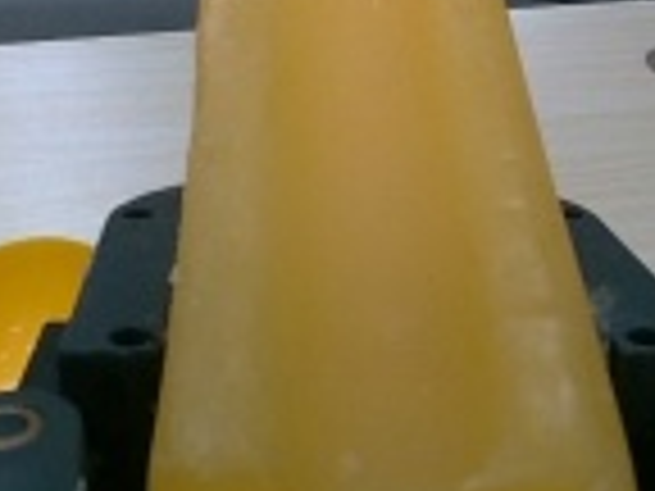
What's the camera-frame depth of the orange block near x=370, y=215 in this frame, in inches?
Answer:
3.1 in.
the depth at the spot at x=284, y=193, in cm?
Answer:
7.9 cm.
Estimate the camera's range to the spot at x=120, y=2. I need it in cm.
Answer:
224.4 cm.
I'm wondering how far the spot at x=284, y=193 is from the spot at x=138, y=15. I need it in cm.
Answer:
221.5 cm.
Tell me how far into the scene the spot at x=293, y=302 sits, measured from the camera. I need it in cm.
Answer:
7.3 cm.
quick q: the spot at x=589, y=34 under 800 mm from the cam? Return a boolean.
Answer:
True
